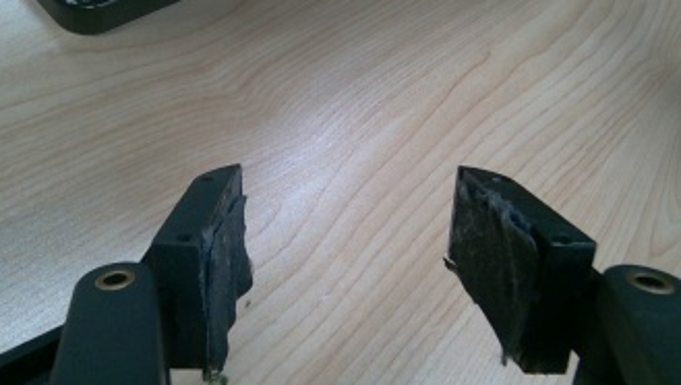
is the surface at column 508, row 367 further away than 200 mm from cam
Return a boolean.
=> false
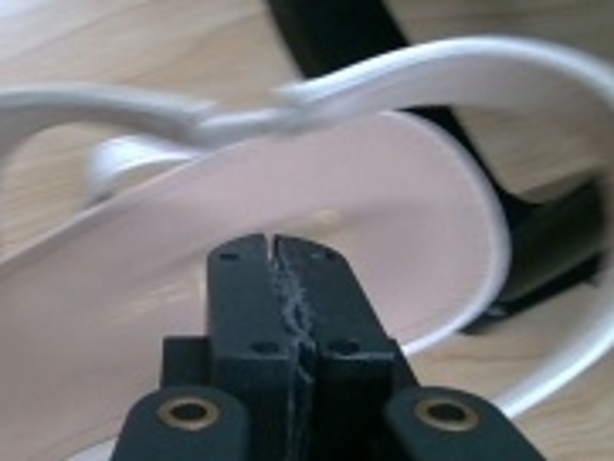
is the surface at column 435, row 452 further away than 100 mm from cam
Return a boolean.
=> false
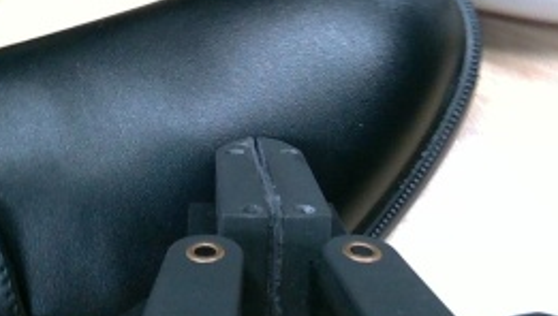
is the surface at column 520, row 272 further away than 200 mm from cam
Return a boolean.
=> false
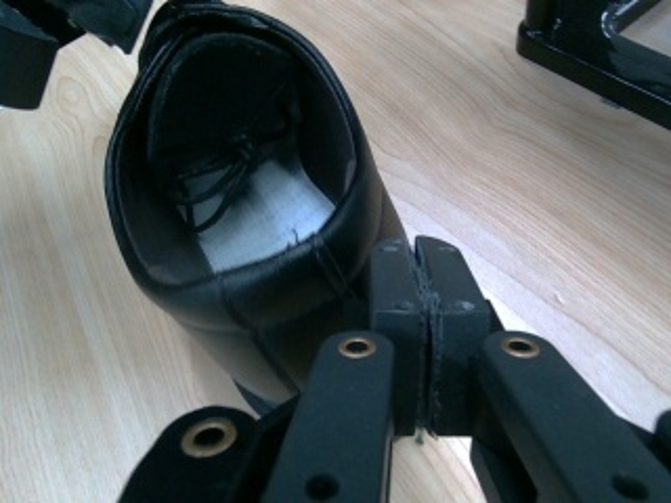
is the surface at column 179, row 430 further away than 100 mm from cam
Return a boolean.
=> false
